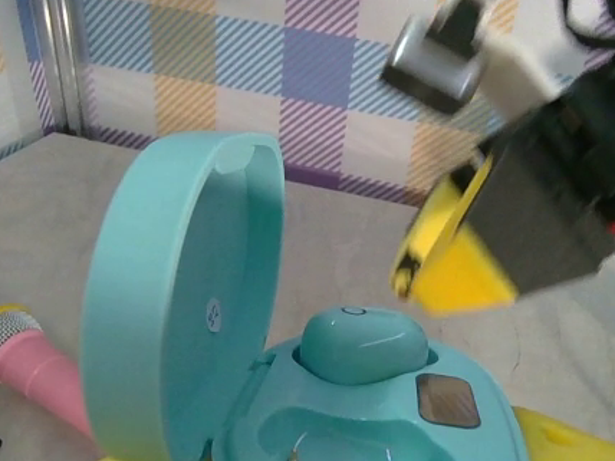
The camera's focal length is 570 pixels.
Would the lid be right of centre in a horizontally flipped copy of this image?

yes

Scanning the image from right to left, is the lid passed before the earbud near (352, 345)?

no

